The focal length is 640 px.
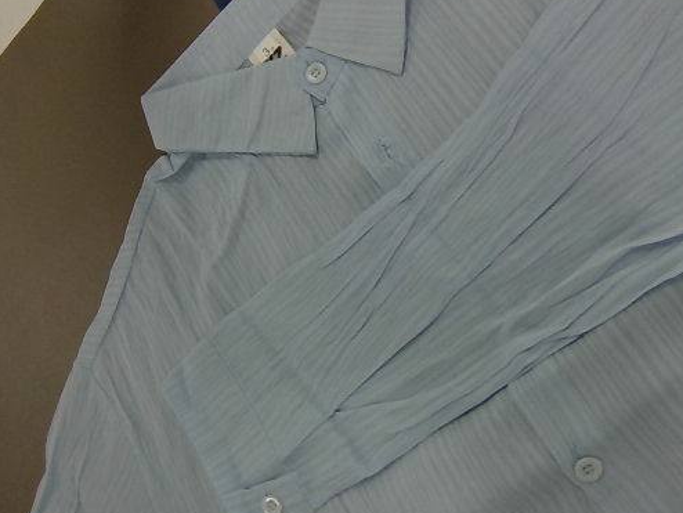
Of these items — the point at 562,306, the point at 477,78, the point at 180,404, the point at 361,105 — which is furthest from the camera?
the point at 180,404

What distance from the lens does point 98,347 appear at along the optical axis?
1.469 ft

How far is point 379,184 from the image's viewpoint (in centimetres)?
34.9

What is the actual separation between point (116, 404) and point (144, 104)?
0.201m

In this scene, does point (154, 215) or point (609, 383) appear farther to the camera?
point (154, 215)

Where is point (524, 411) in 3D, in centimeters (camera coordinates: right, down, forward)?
(8.8, 7.4, 30.5)

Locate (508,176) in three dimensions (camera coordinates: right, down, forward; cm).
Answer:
(8.4, -4.0, 31.6)

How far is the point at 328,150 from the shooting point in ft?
1.211

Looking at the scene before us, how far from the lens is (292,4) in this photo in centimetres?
38.7

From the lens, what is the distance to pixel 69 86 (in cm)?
47.8

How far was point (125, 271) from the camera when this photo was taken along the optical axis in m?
0.441

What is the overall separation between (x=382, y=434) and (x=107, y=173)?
26.6 cm

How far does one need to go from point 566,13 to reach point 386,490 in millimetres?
259

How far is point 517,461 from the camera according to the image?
0.305 meters

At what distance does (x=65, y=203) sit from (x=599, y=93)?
1.209ft

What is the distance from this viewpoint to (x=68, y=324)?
46.3 centimetres

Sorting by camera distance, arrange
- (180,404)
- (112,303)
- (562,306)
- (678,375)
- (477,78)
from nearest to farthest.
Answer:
(678,375), (562,306), (477,78), (180,404), (112,303)

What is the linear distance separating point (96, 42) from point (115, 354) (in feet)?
0.733

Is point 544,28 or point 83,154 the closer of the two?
point 544,28

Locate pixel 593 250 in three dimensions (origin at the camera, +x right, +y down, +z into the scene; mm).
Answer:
(118, -3, 294)

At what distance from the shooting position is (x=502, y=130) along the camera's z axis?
31.9 cm

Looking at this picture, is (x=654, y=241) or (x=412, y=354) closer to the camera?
(x=654, y=241)

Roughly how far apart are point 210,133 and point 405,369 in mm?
193
